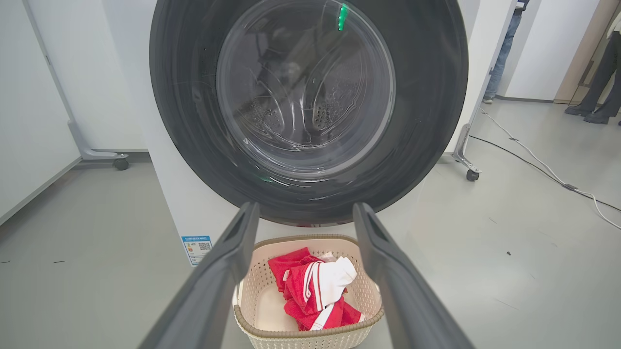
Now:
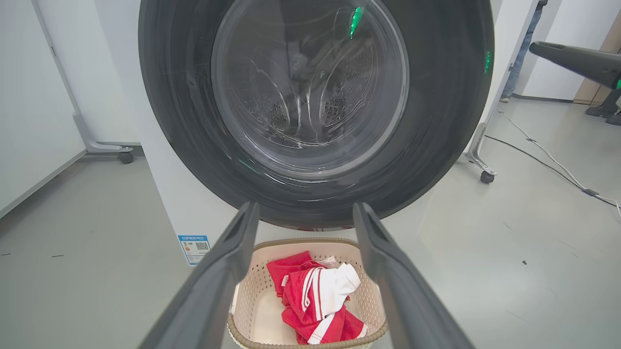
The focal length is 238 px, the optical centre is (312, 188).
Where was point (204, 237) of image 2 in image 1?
[207, 237]
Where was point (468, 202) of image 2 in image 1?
[455, 199]
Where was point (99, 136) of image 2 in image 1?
[94, 143]
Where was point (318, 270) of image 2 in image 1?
[317, 264]
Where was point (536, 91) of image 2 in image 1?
[518, 92]
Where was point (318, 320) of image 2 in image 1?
[319, 310]
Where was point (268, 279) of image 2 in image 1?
[269, 276]
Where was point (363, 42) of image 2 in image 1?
[351, 51]
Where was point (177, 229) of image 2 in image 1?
[180, 230]
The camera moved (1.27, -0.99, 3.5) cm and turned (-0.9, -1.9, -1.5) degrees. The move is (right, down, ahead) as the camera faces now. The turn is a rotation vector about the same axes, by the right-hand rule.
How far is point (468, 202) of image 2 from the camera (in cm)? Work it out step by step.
Same point in image 1: (455, 199)
Lens distortion: small
Corrected for the turn = (455, 199) rotated by (0.9, 1.9, 1.5) degrees = (466, 199)
Disparity in y = 199 - 202 = -3 px, too small to triangulate
Estimated depth: about 98.0 cm
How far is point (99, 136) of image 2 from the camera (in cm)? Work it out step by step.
Same point in image 1: (94, 143)
Lens distortion: too large to triangulate
Estimated depth: about 109.3 cm
